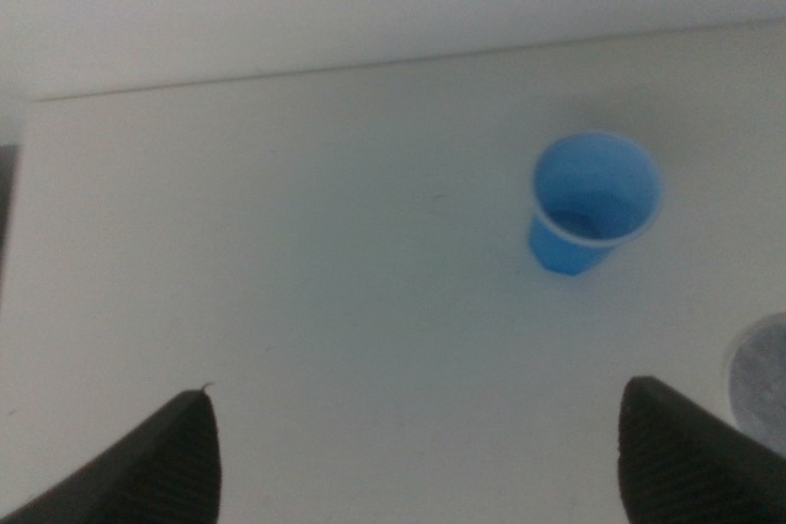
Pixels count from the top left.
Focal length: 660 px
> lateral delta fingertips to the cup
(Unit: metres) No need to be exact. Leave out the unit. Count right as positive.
0.12
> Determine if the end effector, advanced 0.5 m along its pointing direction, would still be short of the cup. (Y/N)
N.
